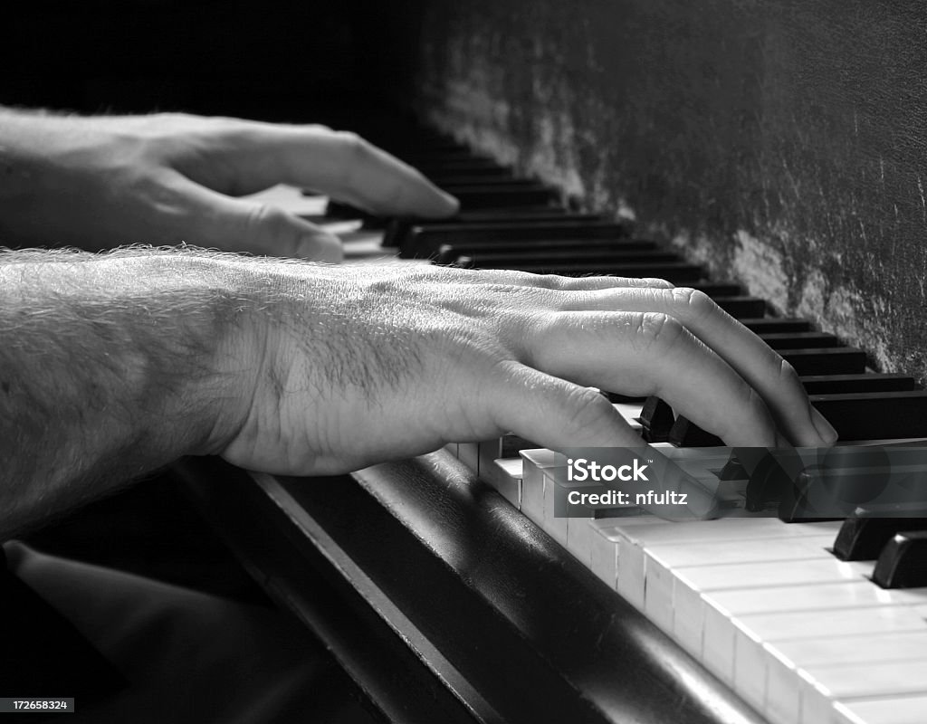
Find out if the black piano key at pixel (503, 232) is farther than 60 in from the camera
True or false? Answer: False.
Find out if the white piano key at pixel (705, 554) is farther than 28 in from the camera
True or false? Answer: False.
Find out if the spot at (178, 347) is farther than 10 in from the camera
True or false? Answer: True.
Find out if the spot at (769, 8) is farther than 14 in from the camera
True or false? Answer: True.
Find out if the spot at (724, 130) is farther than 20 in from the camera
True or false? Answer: True.
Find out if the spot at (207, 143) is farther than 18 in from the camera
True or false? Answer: True.
